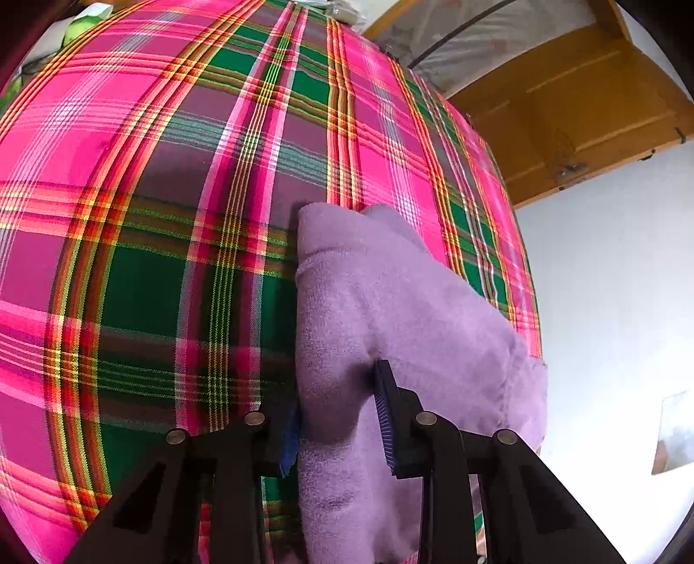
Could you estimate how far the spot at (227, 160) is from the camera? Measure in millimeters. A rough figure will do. 126
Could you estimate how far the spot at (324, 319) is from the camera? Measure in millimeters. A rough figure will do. 105
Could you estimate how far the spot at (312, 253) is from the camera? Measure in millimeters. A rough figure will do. 119
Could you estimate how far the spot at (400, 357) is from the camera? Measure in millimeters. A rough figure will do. 126
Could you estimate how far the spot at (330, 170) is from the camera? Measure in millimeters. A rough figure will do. 170
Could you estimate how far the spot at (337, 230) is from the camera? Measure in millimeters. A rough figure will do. 125
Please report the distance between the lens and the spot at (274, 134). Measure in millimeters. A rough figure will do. 149
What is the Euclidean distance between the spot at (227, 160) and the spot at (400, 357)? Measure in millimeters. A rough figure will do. 142
